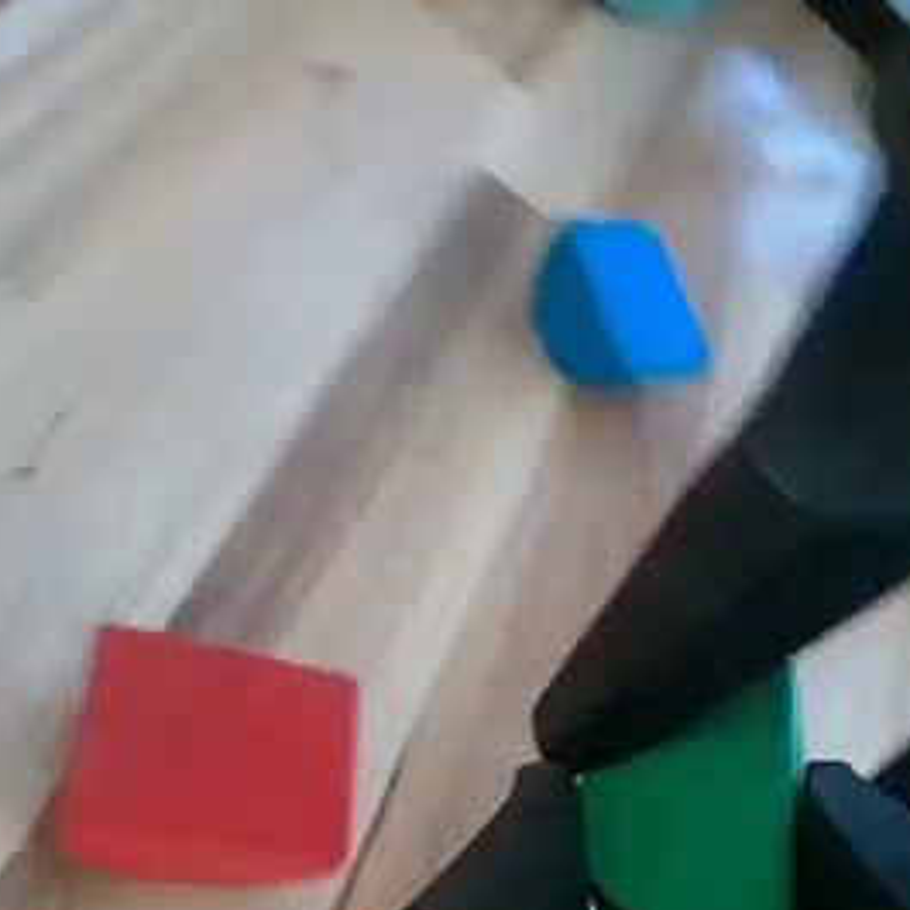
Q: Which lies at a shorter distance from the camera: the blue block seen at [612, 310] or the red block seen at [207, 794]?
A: The red block sits closer.
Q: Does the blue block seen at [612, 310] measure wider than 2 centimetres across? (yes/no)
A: Yes.
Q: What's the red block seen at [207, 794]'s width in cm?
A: Something like 3.7 centimetres.
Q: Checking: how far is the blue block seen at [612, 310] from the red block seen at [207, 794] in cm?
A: That's roughly 14.2 centimetres.
